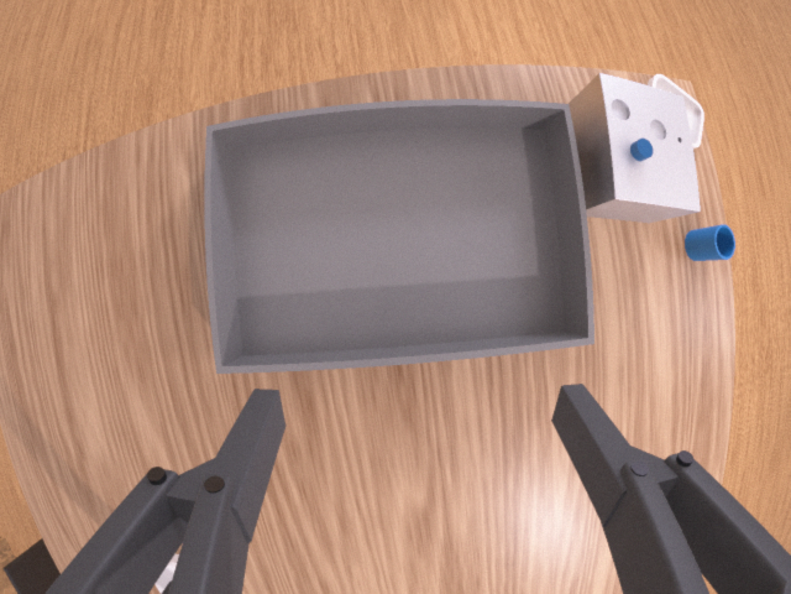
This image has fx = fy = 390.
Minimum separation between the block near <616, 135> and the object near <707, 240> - 5.3 cm
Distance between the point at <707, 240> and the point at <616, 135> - 16.0 cm
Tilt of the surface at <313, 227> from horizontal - 0 degrees
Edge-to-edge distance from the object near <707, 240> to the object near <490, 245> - 15.4 cm
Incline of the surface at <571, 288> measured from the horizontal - 90 degrees
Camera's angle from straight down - 2 degrees
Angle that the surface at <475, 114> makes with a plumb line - 0 degrees
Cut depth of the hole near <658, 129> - 0.3 cm
